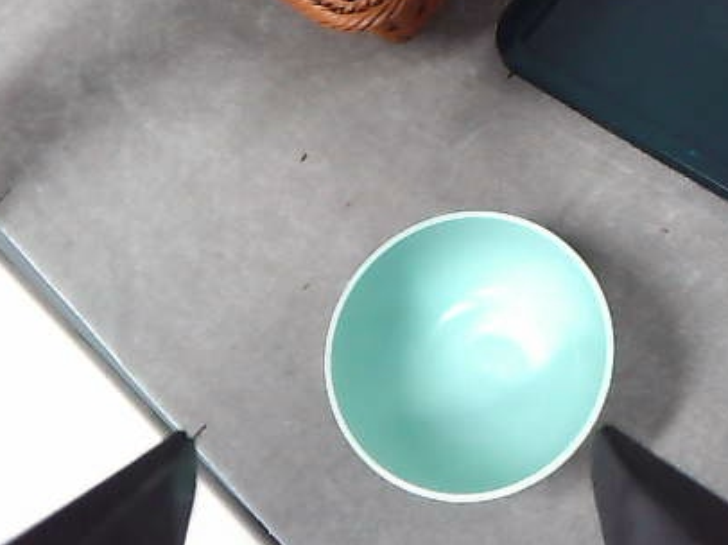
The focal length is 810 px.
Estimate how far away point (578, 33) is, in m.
0.42
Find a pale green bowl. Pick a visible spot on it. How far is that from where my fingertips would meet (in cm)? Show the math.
Where the fingertips would meet: at (399, 455), depth: about 12.3 cm
Pale green bowl: at (472, 334), depth: about 38.4 cm
Ahead = object depth - fingertip depth = 38.4 - 12.3 = 26.1 cm
Right of the fingertips: about 3.7 cm
Down from the fingertips: about 0.5 cm
Straight-line distance = sqrt(ahead^2 + right^2 + down^2) = sqrt(26.1^2 + 3.7^2 + 0.5^2) = 26.4 cm
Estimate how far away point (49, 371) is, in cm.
45.8
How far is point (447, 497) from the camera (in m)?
0.30
